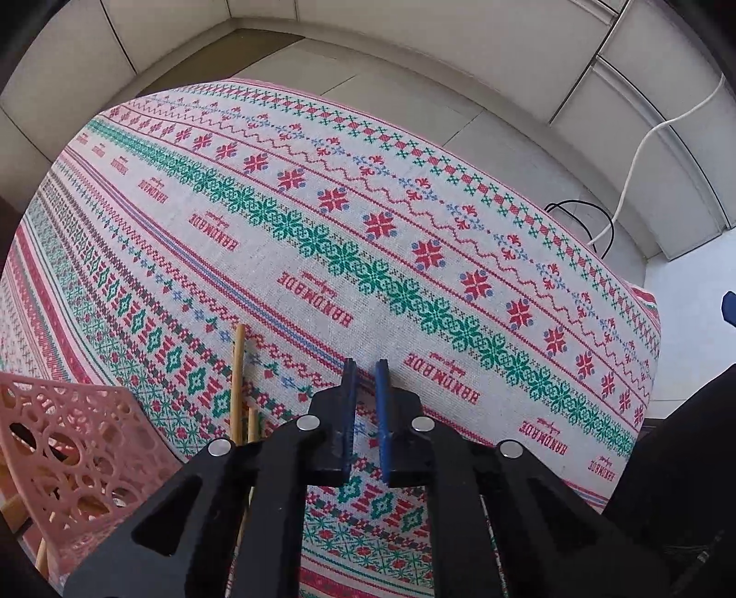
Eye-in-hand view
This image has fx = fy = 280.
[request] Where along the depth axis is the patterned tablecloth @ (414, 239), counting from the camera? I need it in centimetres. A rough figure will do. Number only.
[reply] 14
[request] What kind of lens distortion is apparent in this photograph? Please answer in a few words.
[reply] Wide-angle (fisheye) distortion
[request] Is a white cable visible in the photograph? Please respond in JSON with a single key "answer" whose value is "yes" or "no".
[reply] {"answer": "yes"}
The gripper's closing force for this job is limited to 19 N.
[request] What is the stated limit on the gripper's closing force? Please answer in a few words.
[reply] 19 N
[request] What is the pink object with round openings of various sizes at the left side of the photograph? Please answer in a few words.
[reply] A pink perforated basket
